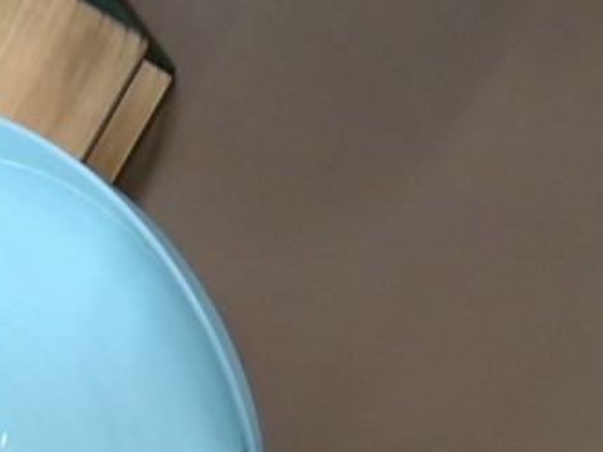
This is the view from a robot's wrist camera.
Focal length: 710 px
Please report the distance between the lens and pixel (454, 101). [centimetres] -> About 50.5 centimetres from the camera.
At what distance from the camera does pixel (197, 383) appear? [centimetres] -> 16.7 centimetres from the camera.
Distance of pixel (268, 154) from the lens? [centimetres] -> Estimated at 49.7 centimetres.
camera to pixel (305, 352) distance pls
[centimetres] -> Estimated at 51.8 centimetres.
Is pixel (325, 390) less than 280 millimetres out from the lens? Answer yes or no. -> No.
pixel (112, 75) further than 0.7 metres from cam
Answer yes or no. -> No.
